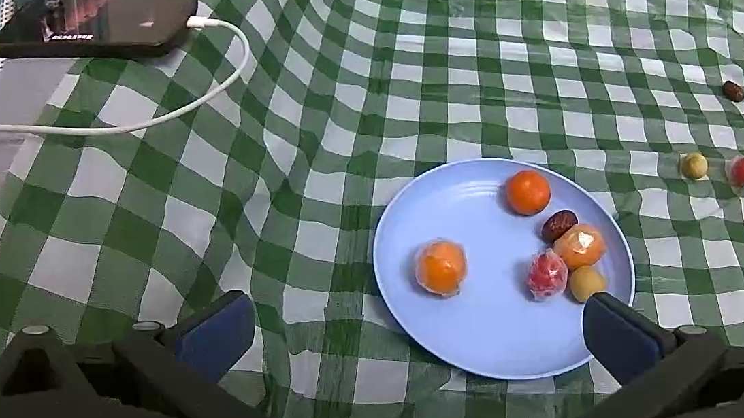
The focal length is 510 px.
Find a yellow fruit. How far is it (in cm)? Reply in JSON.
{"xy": [693, 166], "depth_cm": 45.5}
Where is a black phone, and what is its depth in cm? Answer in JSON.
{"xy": [96, 23], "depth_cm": 29.6}
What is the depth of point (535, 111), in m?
0.518
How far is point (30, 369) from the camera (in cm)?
6.9
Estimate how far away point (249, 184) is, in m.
0.333
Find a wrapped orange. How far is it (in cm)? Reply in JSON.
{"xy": [441, 266], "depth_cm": 34.2}
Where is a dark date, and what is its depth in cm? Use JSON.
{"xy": [734, 91], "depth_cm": 54.7}
